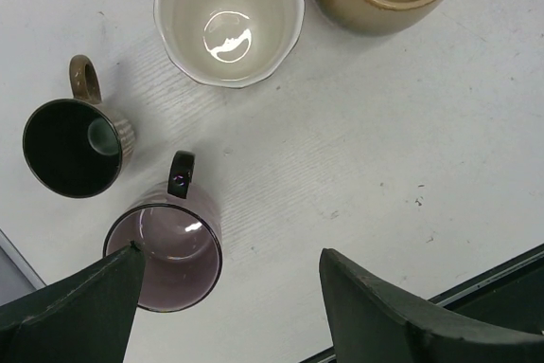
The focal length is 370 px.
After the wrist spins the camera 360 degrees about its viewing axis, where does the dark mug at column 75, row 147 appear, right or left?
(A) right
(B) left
(B)
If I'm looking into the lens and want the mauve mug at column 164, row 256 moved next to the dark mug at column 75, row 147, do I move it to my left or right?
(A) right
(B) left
(A)
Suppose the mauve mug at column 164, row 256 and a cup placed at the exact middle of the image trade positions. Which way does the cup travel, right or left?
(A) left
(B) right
(A)
